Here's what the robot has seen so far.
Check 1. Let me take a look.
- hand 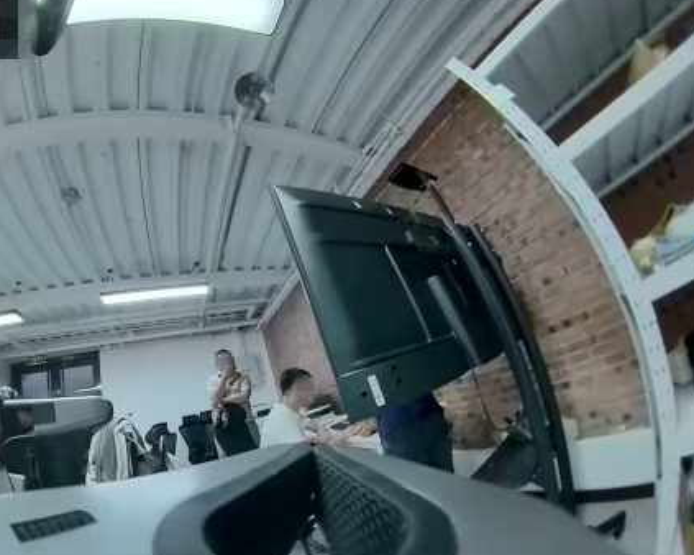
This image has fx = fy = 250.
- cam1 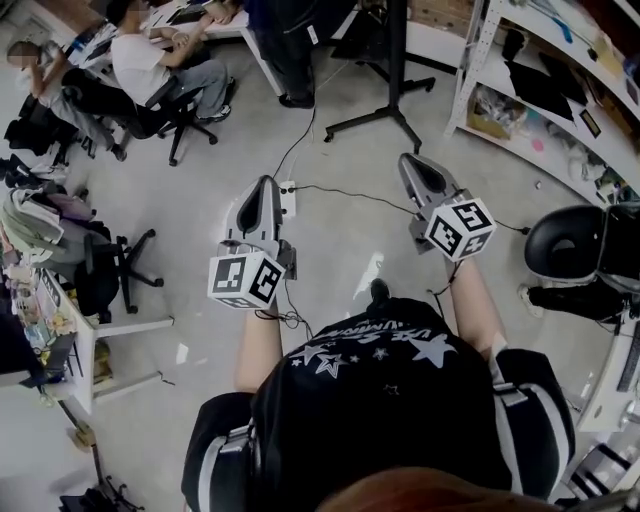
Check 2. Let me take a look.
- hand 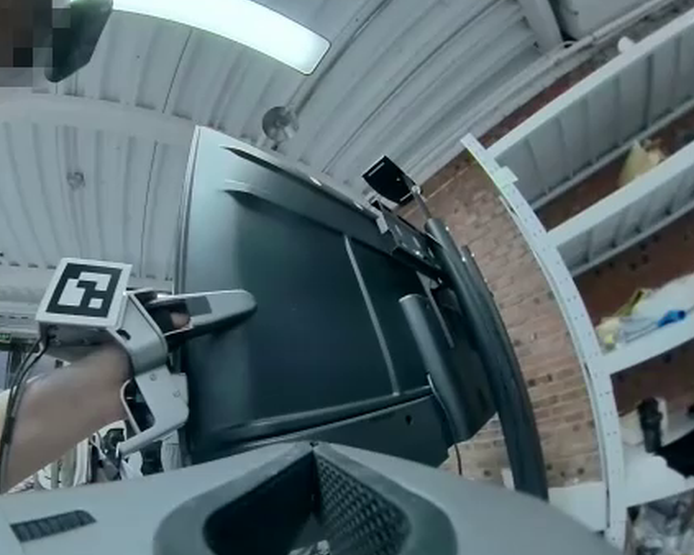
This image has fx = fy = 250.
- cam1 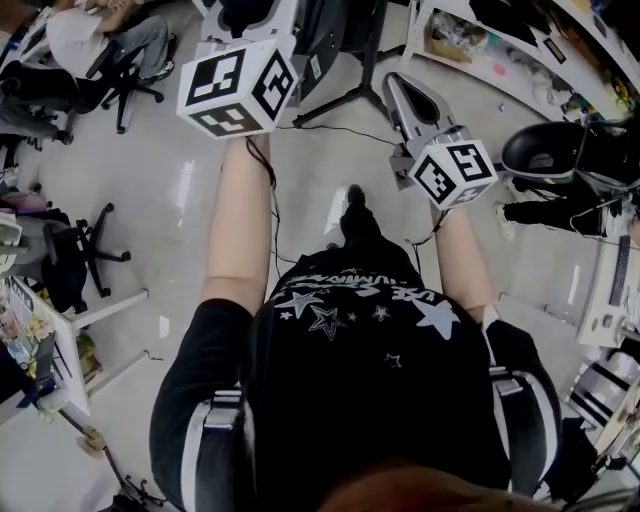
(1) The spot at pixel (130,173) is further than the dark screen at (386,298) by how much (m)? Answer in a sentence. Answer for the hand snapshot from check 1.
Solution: How much farther the spot at pixel (130,173) is than the dark screen at (386,298) from the camera: 0.79m.
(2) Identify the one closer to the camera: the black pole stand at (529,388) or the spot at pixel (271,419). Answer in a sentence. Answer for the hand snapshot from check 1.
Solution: For the black pole stand at (529,388) versus the spot at pixel (271,419), closer to the camera is the black pole stand at (529,388).
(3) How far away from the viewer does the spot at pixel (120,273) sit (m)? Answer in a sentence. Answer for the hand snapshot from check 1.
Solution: The distance between the lens and the spot at pixel (120,273) is 2.20m.
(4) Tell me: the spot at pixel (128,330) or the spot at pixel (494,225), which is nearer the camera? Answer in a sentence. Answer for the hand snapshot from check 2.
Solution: In the comparison between the spot at pixel (128,330) and the spot at pixel (494,225), the closer to the camera is the spot at pixel (128,330).
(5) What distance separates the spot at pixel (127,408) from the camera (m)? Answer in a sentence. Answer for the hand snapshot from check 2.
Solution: From the lens, the spot at pixel (127,408) is about 0.12m away.
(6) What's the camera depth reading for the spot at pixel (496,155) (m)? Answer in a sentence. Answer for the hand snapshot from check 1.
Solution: From the lens, the spot at pixel (496,155) is about 1.33m away.
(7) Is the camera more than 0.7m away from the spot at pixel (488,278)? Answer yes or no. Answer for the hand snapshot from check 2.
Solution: Yes.
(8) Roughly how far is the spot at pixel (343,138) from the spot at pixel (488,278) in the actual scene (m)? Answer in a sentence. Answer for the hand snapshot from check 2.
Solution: The distance separating the spot at pixel (343,138) and the spot at pixel (488,278) is roughly 1.44m.
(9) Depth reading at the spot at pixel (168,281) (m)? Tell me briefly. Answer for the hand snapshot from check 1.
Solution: The spot at pixel (168,281) is at a depth of 2.61m.
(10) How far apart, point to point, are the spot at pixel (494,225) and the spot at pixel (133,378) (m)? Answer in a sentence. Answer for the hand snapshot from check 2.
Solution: Between the spot at pixel (494,225) and the spot at pixel (133,378), the distance is 1.79m.
